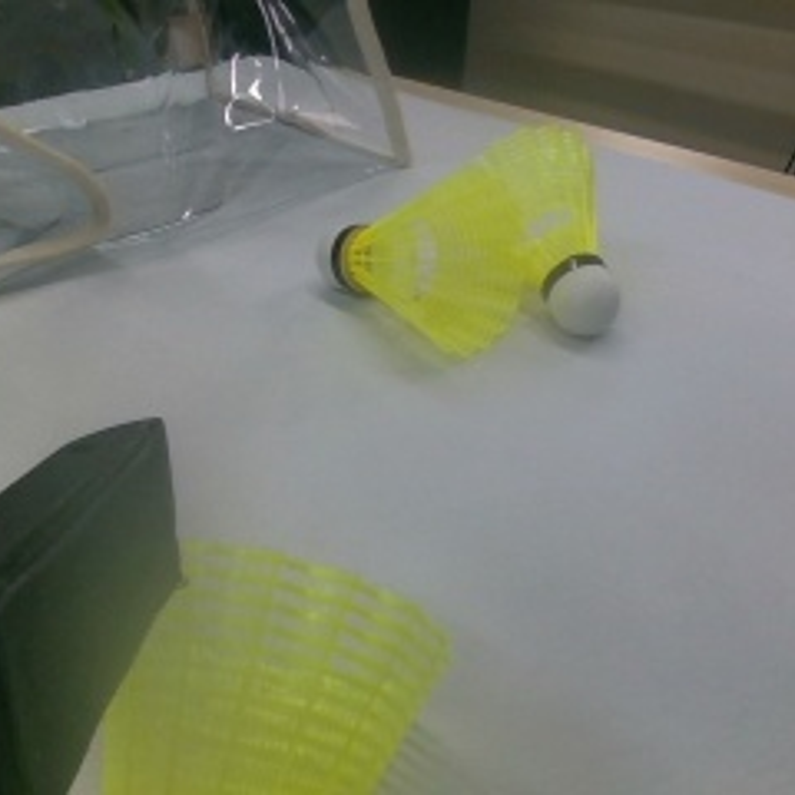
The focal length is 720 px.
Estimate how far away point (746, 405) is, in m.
0.242
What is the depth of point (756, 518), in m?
0.201
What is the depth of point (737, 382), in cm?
25.2
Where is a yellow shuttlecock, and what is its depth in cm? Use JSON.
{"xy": [538, 157], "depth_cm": 27.8}
